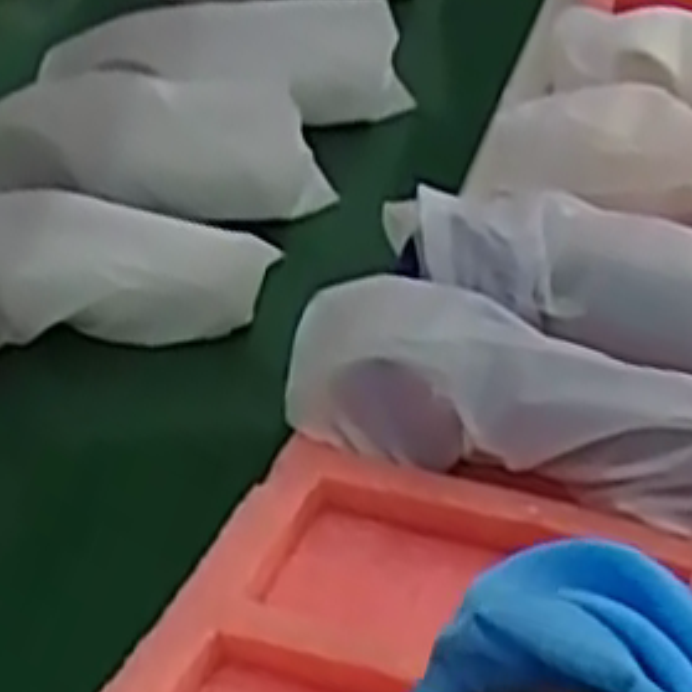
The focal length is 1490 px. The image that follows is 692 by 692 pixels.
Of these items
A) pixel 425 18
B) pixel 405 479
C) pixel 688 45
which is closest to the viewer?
pixel 405 479

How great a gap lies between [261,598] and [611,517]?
0.409 ft

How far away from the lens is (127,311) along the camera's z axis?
655 millimetres

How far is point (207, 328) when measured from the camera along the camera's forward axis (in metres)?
0.663

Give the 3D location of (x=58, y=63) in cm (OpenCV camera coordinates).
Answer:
(-15.2, -14.9, 80.6)

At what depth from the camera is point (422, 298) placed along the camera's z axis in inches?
22.01

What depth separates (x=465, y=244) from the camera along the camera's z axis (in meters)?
0.574

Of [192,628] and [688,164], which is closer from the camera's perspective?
[192,628]

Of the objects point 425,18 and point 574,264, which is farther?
point 425,18

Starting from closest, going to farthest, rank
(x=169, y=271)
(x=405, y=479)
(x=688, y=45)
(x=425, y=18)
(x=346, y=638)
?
(x=346, y=638)
(x=405, y=479)
(x=169, y=271)
(x=688, y=45)
(x=425, y=18)

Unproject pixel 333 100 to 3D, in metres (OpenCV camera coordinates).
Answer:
(-0.007, -0.129, 0.807)

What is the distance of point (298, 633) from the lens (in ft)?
1.586

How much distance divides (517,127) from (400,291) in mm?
137

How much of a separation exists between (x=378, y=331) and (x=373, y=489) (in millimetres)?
57

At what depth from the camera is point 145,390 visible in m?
0.679

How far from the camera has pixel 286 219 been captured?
72.7 cm

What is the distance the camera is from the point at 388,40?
74.6cm

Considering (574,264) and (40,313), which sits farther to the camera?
(40,313)

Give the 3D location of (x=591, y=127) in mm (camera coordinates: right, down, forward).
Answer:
(106, -93, 657)

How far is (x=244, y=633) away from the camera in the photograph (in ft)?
1.588

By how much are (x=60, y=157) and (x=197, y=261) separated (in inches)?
4.67

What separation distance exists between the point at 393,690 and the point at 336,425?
0.118 meters

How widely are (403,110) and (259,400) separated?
0.204 metres
